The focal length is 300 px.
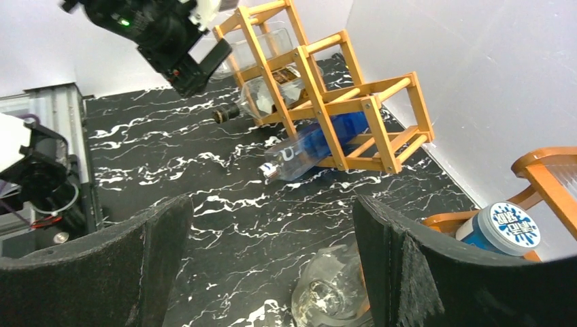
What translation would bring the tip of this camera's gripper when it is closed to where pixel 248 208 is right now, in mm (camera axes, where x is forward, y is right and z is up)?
(406, -69, -60)

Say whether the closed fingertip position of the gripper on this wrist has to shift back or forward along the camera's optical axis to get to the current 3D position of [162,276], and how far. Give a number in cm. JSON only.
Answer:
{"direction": "back", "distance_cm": 3.8}

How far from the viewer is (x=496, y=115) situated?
1.939ft

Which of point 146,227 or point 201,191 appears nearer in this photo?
point 146,227

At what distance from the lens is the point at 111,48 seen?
65.7cm

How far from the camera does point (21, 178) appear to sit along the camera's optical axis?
1.303 ft

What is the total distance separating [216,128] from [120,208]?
25.6 cm

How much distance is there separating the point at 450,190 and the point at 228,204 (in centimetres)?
48.9

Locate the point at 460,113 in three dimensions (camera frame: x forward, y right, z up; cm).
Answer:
(65.7, 38.4, 11.9)

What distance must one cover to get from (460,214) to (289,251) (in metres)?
0.273

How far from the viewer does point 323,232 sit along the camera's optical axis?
0.547m

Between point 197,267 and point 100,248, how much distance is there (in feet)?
1.425

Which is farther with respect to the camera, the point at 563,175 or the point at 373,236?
the point at 563,175

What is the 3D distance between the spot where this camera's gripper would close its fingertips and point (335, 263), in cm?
30.7

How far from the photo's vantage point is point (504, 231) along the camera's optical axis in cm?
33.4

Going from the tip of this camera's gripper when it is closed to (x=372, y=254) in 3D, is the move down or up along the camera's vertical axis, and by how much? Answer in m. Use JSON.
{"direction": "down", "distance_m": 0.018}

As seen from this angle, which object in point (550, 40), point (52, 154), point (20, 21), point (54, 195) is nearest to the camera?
point (52, 154)

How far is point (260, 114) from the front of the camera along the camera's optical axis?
0.637 metres

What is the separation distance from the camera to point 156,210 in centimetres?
11.4

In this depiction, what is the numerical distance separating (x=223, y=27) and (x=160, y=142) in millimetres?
273

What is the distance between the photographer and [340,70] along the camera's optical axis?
2.929 ft

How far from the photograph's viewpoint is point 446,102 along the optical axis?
0.679m

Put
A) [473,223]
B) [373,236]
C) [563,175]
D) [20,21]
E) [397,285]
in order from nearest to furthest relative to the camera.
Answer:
[397,285], [373,236], [563,175], [473,223], [20,21]

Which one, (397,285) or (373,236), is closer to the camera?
(397,285)

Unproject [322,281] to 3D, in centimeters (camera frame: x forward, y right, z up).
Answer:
(42.7, 4.9, -16.6)

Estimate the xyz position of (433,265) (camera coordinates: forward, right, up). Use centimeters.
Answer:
(7.4, 3.6, -2.5)

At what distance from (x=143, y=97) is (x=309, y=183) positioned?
0.440m
